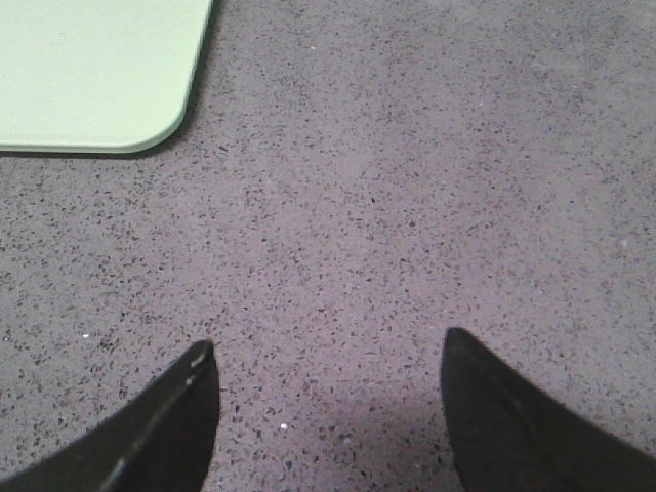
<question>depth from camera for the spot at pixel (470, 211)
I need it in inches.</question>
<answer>Approximately 11.2 inches.</answer>
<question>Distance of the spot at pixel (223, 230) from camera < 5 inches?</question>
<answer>No.</answer>
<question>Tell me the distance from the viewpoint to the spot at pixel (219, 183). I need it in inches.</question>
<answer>Approximately 11.6 inches.</answer>
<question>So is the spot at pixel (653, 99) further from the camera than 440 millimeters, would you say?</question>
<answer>No.</answer>
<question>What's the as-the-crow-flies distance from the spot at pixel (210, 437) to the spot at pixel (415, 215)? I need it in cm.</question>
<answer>Approximately 20.1 centimeters.</answer>
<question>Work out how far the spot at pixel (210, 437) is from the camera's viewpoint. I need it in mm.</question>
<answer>Approximately 103 millimeters.</answer>
